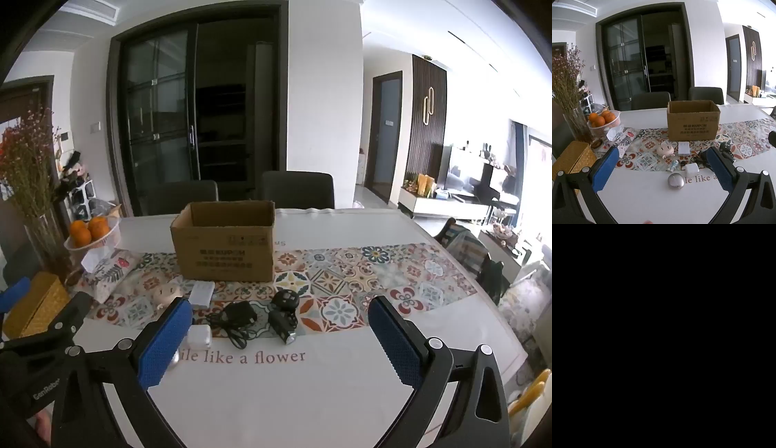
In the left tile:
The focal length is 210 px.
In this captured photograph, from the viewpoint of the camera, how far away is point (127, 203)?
165.6 centimetres

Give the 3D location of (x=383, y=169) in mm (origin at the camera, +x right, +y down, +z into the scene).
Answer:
(1859, -1214, 3339)

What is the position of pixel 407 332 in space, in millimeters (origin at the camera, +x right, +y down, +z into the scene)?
(54, 40, 71)

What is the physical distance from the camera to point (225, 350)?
1.121 feet

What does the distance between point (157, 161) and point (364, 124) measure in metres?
3.327

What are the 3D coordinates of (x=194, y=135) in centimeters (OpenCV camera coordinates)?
(-69.0, -82.8, 149.2)

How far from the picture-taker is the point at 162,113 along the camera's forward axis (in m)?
1.365

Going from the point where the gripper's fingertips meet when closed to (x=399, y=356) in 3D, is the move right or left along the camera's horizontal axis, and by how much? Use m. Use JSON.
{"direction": "right", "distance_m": 0.051}

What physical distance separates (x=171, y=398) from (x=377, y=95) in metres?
4.273

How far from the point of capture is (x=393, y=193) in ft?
9.294

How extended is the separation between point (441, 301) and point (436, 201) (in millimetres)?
2528

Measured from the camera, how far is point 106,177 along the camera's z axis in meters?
1.443

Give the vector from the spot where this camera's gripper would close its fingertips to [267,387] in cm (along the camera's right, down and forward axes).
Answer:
(-2.1, 20.9, 15.5)

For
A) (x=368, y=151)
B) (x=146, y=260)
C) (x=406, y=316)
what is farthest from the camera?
(x=368, y=151)

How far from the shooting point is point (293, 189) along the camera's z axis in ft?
3.366

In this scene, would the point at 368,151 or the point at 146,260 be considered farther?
the point at 368,151

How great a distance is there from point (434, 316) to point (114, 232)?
1.008 meters

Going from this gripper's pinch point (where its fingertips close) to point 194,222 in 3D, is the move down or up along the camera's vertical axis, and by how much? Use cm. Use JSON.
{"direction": "up", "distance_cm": 8.1}

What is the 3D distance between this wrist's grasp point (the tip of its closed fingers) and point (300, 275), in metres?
0.410

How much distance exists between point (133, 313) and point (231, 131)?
1.668 m

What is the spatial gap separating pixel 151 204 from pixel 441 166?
3451mm

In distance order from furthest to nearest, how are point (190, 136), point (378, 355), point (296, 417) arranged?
point (190, 136)
point (378, 355)
point (296, 417)

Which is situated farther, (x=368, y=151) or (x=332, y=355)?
(x=368, y=151)

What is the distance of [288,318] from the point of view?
39.3cm

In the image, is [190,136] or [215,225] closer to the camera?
[215,225]

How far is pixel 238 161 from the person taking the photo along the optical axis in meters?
1.802

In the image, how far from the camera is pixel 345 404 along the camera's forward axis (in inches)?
9.86
